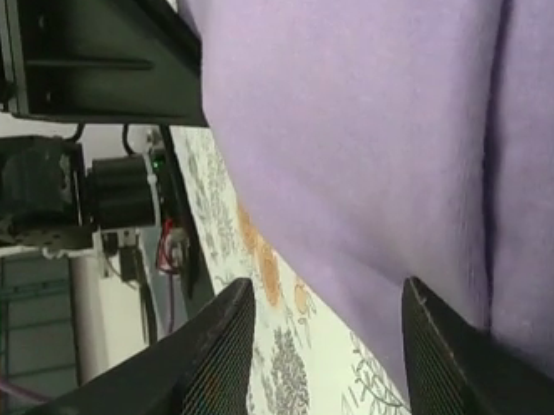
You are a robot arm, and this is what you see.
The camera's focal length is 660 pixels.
Pixel (134, 204) is at a depth of 54.3 cm.
Of pixel (74, 5) and pixel (265, 144), the lower depth value goes to pixel (265, 144).
The camera sees pixel (437, 69) at a depth of 10.1 cm.
